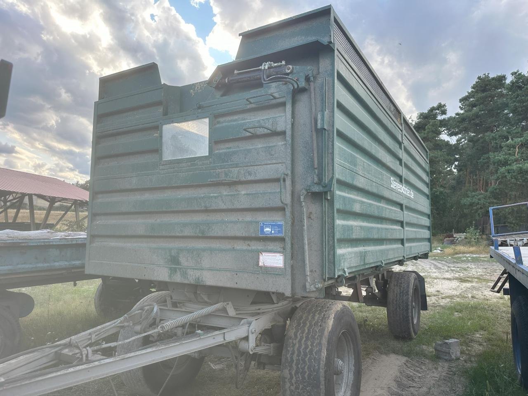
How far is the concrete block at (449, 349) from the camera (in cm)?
457.8
